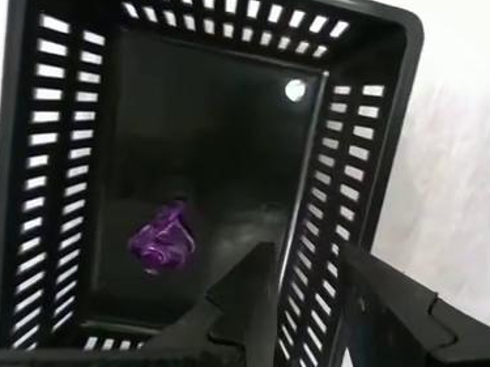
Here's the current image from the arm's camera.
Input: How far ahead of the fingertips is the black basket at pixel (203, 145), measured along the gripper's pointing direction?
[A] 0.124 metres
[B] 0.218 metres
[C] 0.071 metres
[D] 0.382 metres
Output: C
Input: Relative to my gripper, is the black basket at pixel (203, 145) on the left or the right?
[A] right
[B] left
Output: B
